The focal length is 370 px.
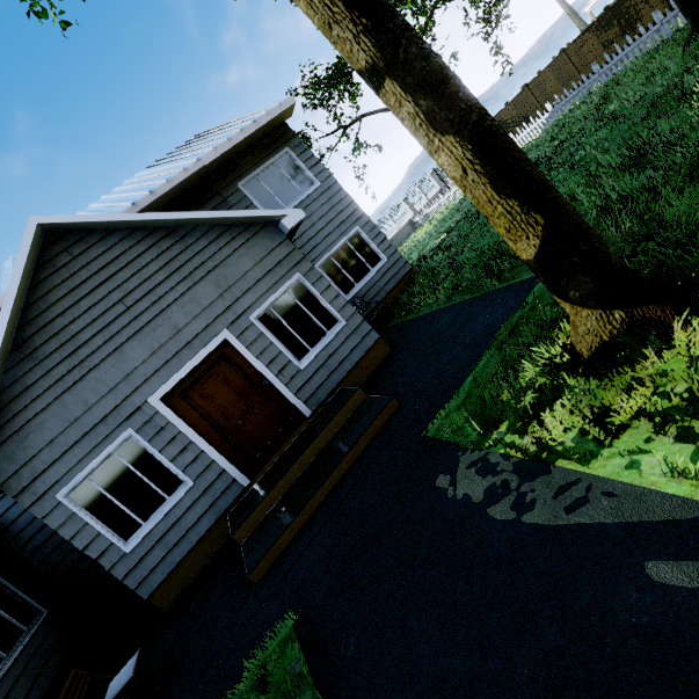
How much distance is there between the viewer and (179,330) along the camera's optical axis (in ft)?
21.1

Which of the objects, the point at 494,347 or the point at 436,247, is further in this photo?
the point at 436,247

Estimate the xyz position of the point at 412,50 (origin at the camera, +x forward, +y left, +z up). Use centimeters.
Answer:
(263, -45, 215)

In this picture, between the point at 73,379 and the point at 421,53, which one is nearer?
the point at 421,53

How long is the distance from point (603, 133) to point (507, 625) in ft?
34.7

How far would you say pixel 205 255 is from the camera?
673 cm

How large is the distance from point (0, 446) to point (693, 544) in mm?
7736

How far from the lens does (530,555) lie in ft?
7.90

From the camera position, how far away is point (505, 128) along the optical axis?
28627mm

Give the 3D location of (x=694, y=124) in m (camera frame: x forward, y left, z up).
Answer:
(5.11, -4.79, 3.13)

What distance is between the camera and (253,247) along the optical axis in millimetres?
7046

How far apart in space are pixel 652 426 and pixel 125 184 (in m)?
15.6

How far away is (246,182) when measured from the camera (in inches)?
401

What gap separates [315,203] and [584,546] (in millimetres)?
10475

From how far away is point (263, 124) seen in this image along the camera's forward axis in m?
9.88

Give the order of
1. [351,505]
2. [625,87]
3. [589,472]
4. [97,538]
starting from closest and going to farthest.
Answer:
1. [589,472]
2. [351,505]
3. [97,538]
4. [625,87]

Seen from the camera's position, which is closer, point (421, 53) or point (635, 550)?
point (635, 550)

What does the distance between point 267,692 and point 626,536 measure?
3.08 metres

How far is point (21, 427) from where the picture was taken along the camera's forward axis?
5562 mm

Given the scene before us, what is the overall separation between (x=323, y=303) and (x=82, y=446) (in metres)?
4.69

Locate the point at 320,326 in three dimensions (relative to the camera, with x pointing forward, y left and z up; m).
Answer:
(7.41, 0.58, 0.48)

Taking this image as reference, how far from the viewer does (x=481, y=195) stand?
2992 mm

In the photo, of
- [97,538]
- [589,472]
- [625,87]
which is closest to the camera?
[589,472]
